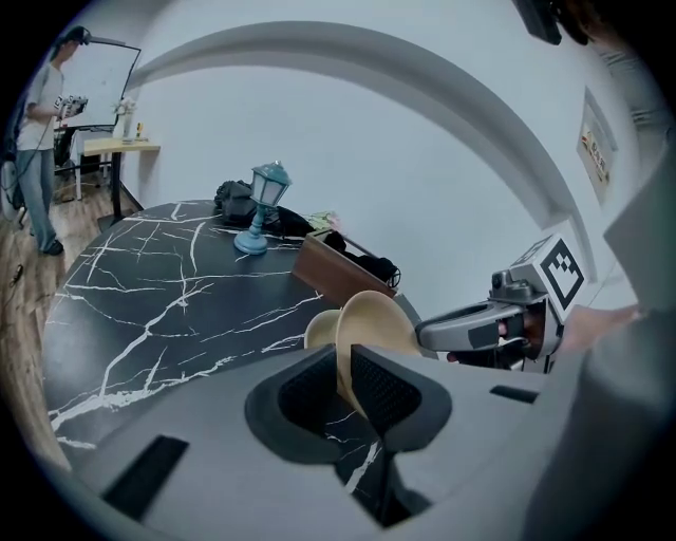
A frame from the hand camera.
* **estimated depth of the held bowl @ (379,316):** 16.7 centimetres
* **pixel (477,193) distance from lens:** 48.9 centimetres
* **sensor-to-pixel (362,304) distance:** 15.8 centimetres
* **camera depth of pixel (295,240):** 46.1 centimetres
